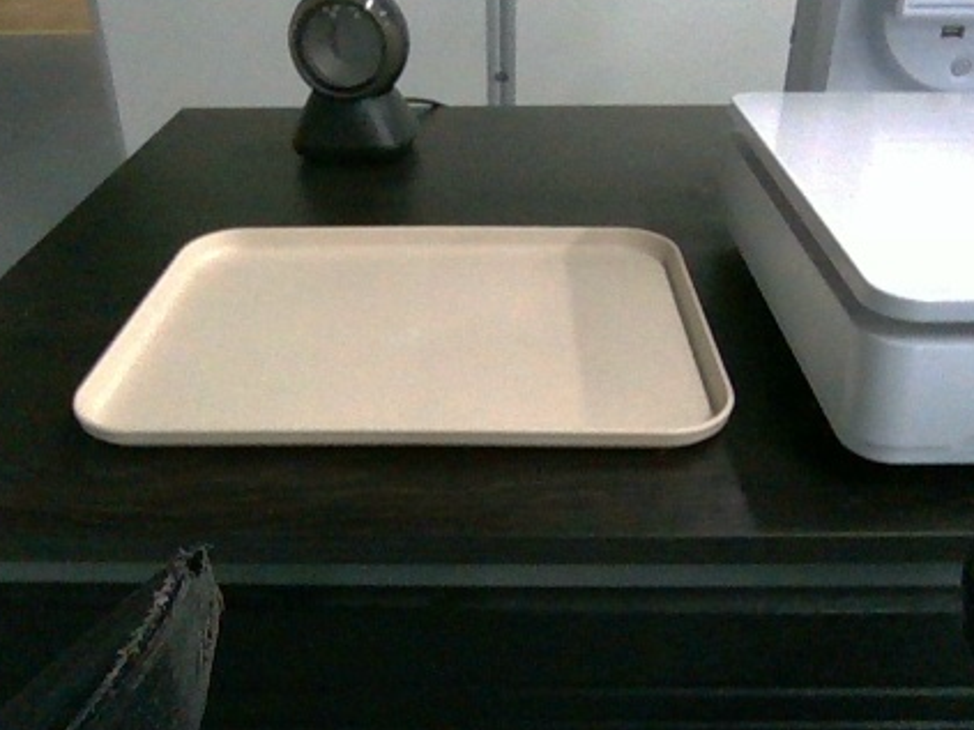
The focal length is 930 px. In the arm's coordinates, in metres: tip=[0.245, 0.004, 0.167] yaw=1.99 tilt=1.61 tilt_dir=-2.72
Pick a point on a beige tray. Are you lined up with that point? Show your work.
Beige tray: at (325, 335)
Spot straight below the gripper: below the picture
Offset right in the picture ≈ -0.101 m
Offset up in the picture ≈ 0.361 m
Picture right, in the arm's axes = (cos(yaw), sin(yaw)) = (cos(1.99), sin(1.99)) = (-0.407, 0.913)
Picture up, in the arm's axes = (-sin(yaw), cos(yaw)) = (-0.913, -0.407)
Move = offset right × picture right + offset up × picture up = -0.101 × (-0.407, 0.913) + 0.361 × (-0.913, -0.407) = (-0.288, -0.239) m
Goal = tip + move = (0.245, 0.004) + (-0.288, -0.239) = (-0.043, -0.235) m
Length of the move = √((-0.288)² + (-0.239)²) = 0.374 m
Lined up (within 0.02 m)? 0.374 ≥ 0.02, so no
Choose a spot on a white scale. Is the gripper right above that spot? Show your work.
White scale: at (938, 358)
Spot straight below the gripper: below the picture
Offset right in the picture ≈ 0.156 m
Offset up in the picture ≈ 0.226 m
Picture right, in the arm's axes = (cos(yaw), sin(yaw)) = (cos(1.99), sin(1.99)) = (-0.407, 0.913)
Picture up, in the arm's axes = (-sin(yaw), cos(yaw)) = (-0.913, -0.407)
Move = offset right × picture right + offset up × picture up = 0.156 × (-0.407, 0.913) + 0.226 × (-0.913, -0.407) = (-0.270, 0.050) m
Goal = tip + move = (0.245, 0.004) + (-0.270, 0.050) = (-0.025, 0.054) m
Length of the move = √((-0.270)² + 0.050²) = 0.275 m
Lined up (within 0.02 m)? 0.275 ≥ 0.02, so no
